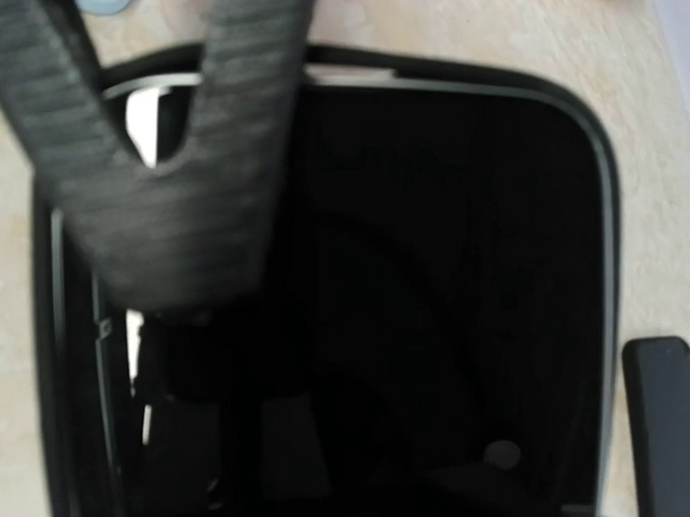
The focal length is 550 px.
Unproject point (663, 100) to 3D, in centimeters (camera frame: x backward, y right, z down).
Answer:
(-46.1, 30.4, -14.9)

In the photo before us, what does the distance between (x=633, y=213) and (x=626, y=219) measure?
0.040ft

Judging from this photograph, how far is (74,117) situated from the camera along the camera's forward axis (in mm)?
51

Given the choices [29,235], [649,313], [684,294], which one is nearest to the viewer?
[29,235]

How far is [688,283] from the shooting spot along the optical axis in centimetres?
39.6

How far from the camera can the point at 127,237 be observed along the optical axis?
0.174 ft

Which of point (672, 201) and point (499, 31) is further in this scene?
point (672, 201)

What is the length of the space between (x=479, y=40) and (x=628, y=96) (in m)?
0.177

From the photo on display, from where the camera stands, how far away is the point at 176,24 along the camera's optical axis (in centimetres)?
23.2

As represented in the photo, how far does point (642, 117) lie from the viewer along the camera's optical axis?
42.7 centimetres

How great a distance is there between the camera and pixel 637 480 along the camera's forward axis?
30.3 centimetres

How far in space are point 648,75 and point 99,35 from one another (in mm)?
468

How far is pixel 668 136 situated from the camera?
17.56 inches

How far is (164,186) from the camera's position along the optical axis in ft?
0.171

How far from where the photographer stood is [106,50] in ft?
0.696

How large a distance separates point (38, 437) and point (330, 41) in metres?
0.225

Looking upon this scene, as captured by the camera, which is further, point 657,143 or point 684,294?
point 657,143

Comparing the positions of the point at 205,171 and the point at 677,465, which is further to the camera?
the point at 677,465

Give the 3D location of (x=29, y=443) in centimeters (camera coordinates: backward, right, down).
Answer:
(-16.3, -10.3, 6.1)

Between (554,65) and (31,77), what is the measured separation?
397 millimetres

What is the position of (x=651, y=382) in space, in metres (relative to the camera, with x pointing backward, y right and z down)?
(-0.318, 0.199, 0.079)

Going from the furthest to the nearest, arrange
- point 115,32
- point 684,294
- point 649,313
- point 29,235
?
point 684,294, point 649,313, point 115,32, point 29,235

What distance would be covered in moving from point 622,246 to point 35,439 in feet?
1.189
